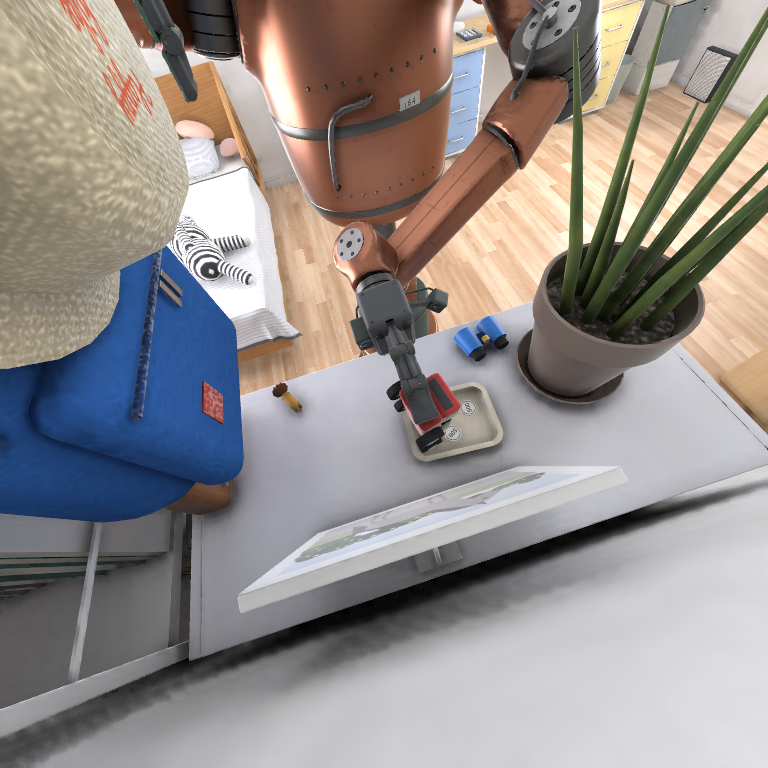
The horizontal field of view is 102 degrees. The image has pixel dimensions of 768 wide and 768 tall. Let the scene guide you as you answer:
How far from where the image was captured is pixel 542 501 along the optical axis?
228mm

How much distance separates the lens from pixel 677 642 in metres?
0.11

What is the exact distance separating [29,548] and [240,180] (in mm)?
2590

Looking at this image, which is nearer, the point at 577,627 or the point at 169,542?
the point at 577,627

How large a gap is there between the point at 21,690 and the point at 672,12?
4.86 metres

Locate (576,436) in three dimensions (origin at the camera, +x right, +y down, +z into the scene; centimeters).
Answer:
(28.3, 7.7, 45.4)

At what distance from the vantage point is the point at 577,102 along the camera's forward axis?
0.687ft

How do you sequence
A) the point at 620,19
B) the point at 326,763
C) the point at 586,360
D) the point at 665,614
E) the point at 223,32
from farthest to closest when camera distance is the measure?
1. the point at 620,19
2. the point at 223,32
3. the point at 586,360
4. the point at 665,614
5. the point at 326,763

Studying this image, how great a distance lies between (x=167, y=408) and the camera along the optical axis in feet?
0.78

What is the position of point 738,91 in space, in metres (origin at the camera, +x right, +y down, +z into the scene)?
(2.956, -2.439, 2.579)

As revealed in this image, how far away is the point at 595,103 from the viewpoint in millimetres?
2791

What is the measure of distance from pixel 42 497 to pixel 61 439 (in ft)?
0.20

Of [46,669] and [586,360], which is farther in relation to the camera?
[46,669]

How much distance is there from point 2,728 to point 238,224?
222.8 cm

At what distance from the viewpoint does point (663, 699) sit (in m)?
0.08

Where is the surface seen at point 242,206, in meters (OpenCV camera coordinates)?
(-0.937, -1.176, 2.048)

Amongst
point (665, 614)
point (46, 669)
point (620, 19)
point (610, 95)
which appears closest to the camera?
point (665, 614)

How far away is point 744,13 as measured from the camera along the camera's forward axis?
7.914 ft

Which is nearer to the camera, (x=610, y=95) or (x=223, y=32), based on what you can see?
(x=223, y=32)

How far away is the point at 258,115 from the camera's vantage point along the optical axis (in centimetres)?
259.8

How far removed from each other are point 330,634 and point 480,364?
43.9 cm

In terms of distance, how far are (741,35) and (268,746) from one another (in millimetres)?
4735

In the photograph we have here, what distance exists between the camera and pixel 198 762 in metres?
0.14
